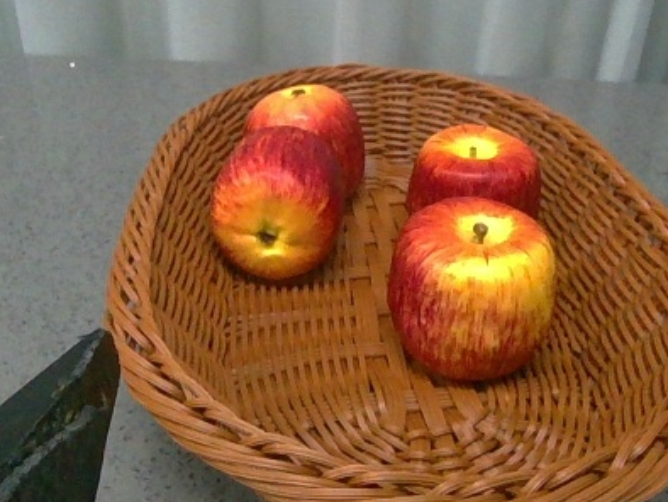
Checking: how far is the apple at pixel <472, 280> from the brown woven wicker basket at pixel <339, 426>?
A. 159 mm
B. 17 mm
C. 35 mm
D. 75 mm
D.
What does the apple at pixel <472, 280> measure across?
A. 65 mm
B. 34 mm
A.
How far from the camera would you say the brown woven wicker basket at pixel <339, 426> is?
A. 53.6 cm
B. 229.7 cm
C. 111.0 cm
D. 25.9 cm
D.
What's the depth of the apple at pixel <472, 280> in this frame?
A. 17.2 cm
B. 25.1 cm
B.
